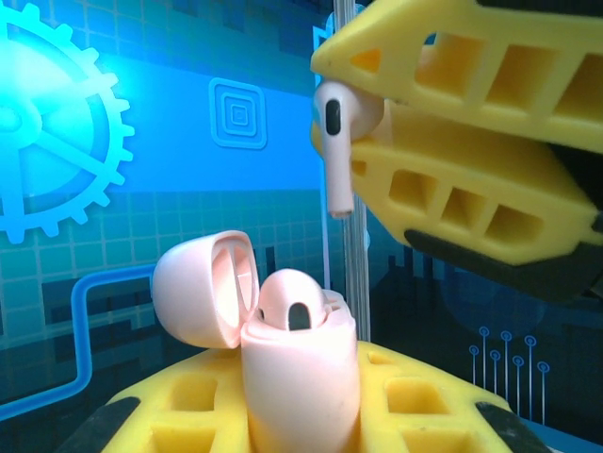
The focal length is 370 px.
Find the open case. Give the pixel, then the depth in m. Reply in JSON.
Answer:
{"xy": [297, 377], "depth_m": 0.055}

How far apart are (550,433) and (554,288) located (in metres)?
0.671

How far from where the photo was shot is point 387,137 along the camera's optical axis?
3.31 inches

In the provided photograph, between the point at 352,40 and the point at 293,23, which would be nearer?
the point at 352,40

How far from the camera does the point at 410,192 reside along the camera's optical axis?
9.0cm

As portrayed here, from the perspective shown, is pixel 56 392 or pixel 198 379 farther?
pixel 56 392

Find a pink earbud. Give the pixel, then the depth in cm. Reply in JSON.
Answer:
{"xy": [334, 132], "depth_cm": 7.6}

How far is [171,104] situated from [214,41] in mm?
143

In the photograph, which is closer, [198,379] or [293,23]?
[198,379]

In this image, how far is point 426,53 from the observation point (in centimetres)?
7.5

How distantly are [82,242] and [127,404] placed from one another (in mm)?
493

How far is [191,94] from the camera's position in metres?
0.585

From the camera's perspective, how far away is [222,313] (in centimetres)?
6.5

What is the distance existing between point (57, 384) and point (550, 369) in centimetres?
71.9

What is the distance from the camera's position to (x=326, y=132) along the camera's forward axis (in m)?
0.076

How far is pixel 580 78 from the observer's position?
0.061 meters

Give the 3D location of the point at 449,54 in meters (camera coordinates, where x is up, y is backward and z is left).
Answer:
(0.034, -0.072, -0.029)

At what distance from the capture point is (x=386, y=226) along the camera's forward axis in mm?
95

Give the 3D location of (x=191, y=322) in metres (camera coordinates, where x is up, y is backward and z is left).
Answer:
(-0.017, -0.065, 0.019)
